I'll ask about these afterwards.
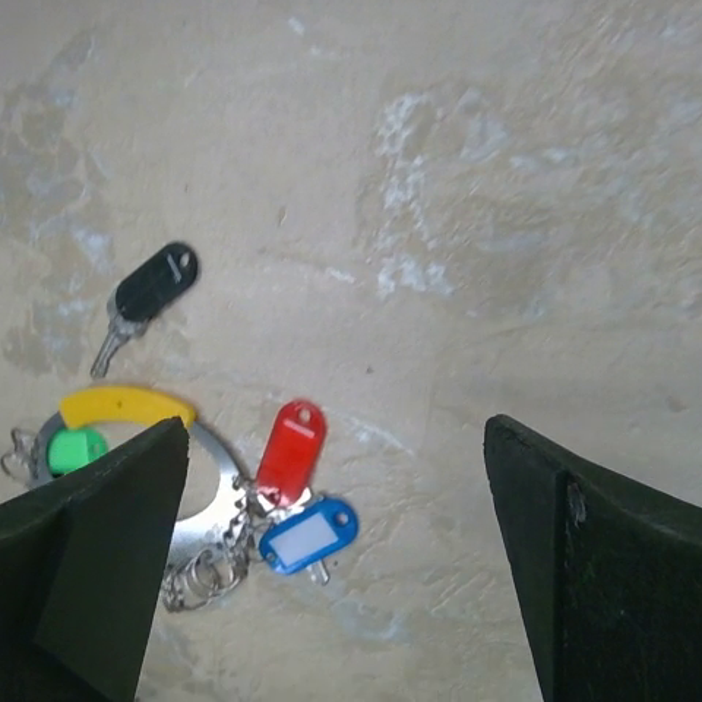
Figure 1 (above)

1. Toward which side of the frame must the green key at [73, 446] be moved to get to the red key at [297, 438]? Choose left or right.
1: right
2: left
1
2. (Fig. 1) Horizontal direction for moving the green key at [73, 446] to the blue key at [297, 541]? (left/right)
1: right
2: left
1
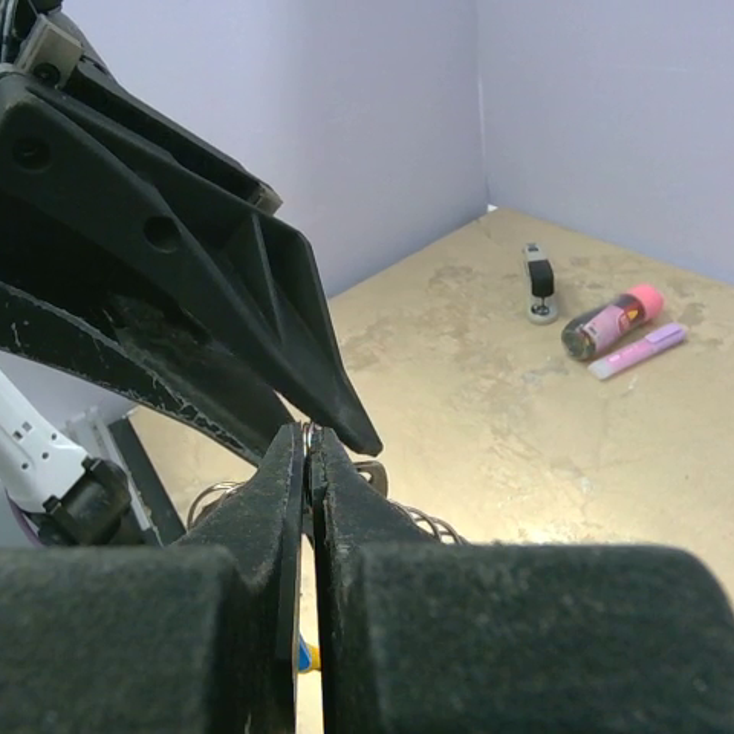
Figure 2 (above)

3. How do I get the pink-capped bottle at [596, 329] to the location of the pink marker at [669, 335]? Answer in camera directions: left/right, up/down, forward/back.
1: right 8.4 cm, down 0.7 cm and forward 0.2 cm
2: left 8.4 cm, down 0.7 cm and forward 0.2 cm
1
